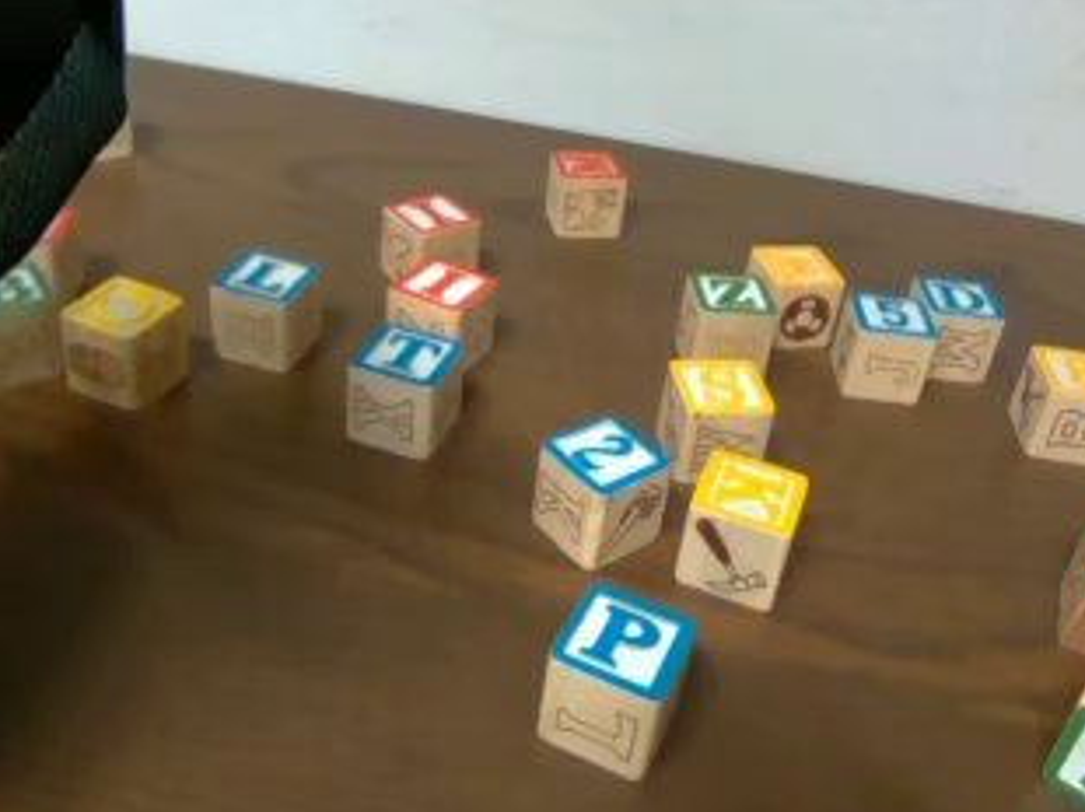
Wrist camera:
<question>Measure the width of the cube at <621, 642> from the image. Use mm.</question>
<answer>31 mm.</answer>
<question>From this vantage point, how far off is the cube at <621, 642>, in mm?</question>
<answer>276 mm.</answer>
